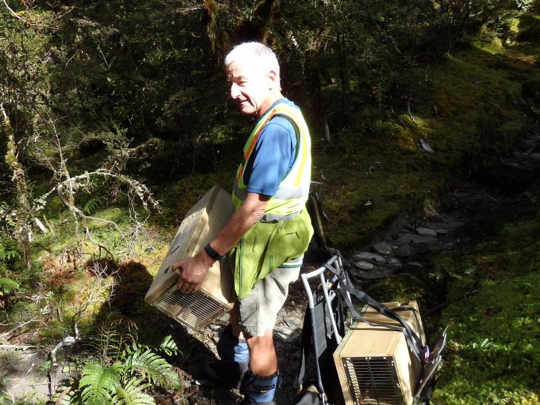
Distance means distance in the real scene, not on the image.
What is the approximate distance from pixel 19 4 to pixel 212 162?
371cm

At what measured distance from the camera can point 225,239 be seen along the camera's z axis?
2568 mm

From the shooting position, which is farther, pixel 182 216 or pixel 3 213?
pixel 182 216

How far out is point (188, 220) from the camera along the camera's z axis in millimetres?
3278

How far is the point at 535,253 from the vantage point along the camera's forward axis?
4117mm

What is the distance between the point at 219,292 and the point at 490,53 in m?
13.7

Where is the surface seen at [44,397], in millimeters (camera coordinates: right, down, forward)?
(-1942, 1680, 3334)

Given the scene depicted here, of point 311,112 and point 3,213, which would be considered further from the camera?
point 311,112

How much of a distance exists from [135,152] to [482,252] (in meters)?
5.10

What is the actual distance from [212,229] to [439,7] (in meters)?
10.8

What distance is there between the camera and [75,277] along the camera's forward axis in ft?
16.3

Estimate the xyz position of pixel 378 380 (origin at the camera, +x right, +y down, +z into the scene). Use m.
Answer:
(0.77, 1.27, 2.82)

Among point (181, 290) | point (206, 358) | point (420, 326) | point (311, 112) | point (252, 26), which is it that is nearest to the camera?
point (181, 290)

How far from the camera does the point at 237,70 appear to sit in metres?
2.59

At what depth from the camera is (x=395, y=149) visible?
27.0ft

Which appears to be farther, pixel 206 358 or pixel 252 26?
pixel 252 26

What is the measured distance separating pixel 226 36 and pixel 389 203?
374cm

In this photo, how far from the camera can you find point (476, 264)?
444 cm

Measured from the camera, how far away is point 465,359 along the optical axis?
125 inches

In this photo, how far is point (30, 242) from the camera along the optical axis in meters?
5.13

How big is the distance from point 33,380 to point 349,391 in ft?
9.24

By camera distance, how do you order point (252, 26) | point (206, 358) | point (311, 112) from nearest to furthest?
point (206, 358)
point (252, 26)
point (311, 112)

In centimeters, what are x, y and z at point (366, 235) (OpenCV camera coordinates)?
(148, 50, 609)
